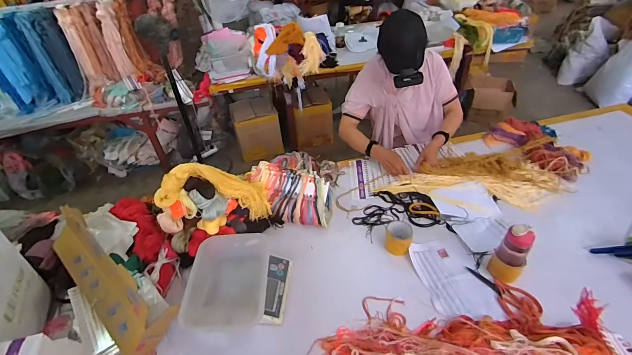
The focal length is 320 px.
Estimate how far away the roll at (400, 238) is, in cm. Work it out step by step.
Opposite edges: (398, 220), (398, 255)
Actual span: about 11.2 cm
Span in the image = 255 - 220 = 35 px
Distance = focal length * actual span / span in the image = 320 * 11.2 / 35 = 102.4 cm
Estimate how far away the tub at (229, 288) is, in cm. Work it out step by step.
Opposite edges: (224, 235), (223, 331)
Actual span: about 26.1 cm
Span in the image = sqrt((224 - 223)^2 + (331 - 235)^2) = 96 px
Distance = focal length * actual span / span in the image = 320 * 26.1 / 96 = 87.0 cm
